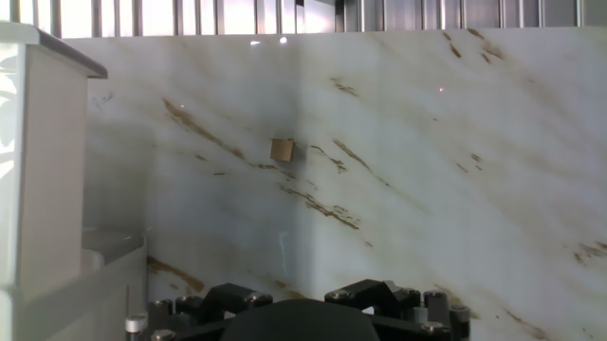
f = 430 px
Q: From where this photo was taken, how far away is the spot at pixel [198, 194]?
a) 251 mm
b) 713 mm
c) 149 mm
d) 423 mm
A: d
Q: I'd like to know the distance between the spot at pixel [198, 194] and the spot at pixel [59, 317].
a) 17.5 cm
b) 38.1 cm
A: a
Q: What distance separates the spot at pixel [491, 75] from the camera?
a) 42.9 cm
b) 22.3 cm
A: a
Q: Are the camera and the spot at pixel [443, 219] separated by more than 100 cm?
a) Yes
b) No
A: b
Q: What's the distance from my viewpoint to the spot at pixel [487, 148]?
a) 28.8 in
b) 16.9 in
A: b
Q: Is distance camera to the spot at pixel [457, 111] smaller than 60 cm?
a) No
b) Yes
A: b
